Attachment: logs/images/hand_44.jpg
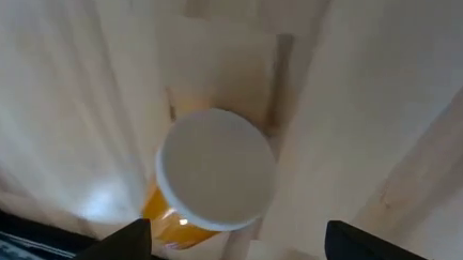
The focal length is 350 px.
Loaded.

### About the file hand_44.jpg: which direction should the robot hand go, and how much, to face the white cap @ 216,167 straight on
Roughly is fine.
Left by 9 mm, then up by 20 mm

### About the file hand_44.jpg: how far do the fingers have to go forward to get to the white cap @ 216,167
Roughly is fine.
13 mm

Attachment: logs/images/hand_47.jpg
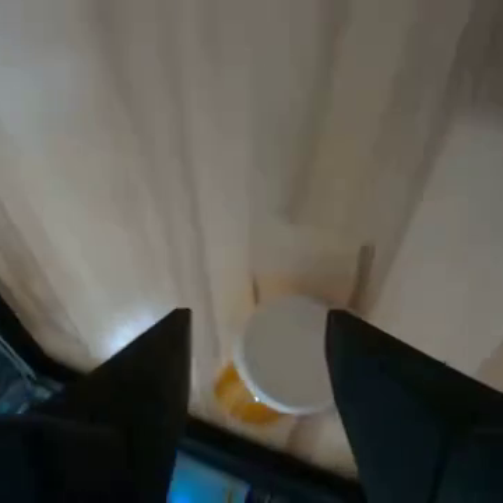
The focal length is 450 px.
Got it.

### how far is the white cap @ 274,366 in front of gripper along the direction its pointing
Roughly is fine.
37 mm

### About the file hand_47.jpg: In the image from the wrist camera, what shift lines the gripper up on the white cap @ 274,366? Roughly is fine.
Right by 7 mm, then down by 34 mm

